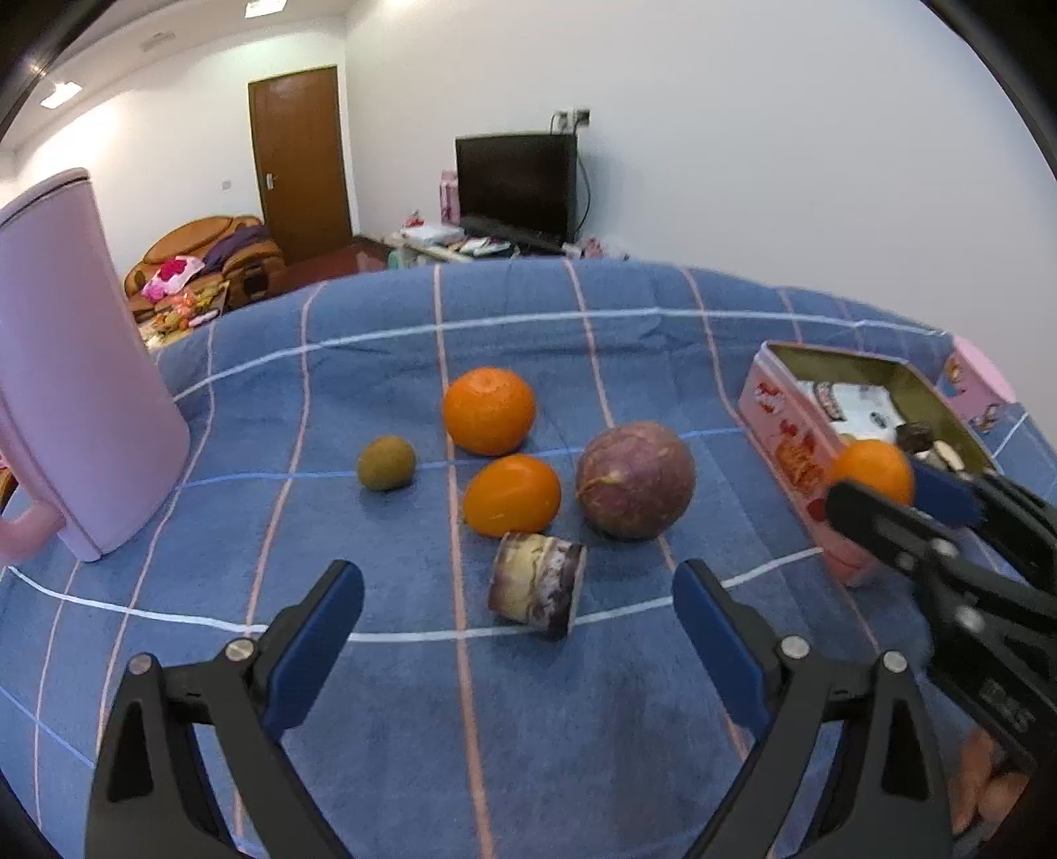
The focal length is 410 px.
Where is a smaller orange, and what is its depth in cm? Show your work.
Pixel: (512, 494)
Edges: (462, 501), (561, 489)
Span in the image = sqrt((561 - 462)^2 + (501 - 489)^2) = 100 px
Physical span: about 4.0 cm
Distance from the camera = focal length * physical span / span in the image = 410 * 4.0 / 100 = 16.4 cm
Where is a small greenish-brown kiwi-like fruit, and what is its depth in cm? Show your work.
Pixel: (387, 462)
Edges: (386, 435), (386, 491)
Span in the image = 491 - 435 = 56 px
Physical span: about 2.7 cm
Distance from the camera = focal length * physical span / span in the image = 410 * 2.7 / 56 = 19.8 cm
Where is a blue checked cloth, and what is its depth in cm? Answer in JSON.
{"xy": [528, 693], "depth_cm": 12.2}
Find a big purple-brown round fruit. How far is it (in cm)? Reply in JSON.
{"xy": [635, 478], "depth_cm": 14.3}
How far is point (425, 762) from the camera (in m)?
0.101
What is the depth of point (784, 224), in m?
0.821
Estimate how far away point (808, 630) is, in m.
0.128
